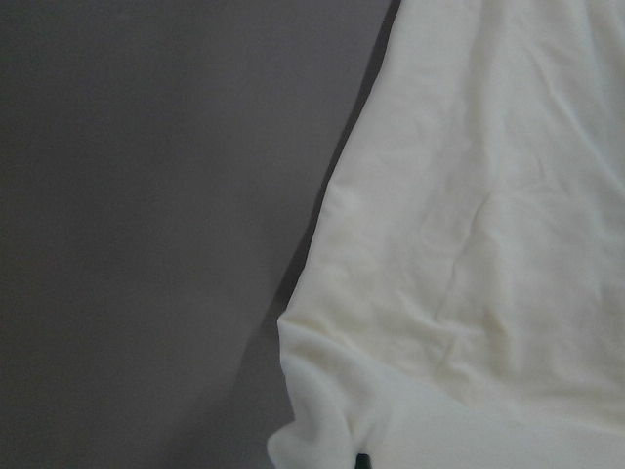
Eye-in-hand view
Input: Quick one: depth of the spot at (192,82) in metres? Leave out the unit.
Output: 0.246
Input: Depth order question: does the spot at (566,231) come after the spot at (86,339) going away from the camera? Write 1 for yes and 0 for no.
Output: 1
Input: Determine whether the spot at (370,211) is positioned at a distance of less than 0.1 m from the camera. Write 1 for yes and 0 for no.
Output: 0
